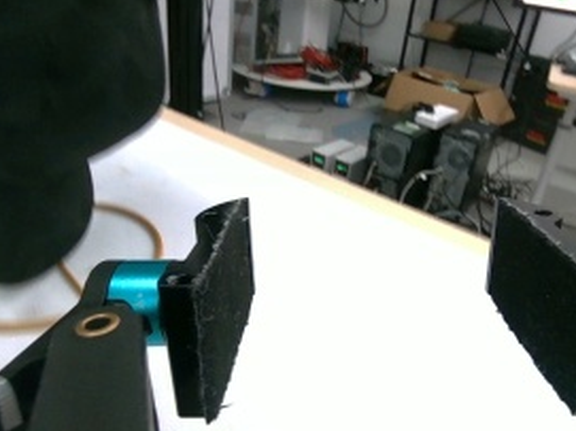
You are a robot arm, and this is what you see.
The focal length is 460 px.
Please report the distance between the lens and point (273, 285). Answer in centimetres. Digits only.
36
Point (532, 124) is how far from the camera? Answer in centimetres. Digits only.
258
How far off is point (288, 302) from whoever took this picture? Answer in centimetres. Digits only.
34
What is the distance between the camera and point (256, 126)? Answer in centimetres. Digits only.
250
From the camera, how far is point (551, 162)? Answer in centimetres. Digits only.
160
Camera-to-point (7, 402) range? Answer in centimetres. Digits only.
7
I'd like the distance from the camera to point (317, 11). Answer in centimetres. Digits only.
300
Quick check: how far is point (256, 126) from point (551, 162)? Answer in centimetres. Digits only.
147
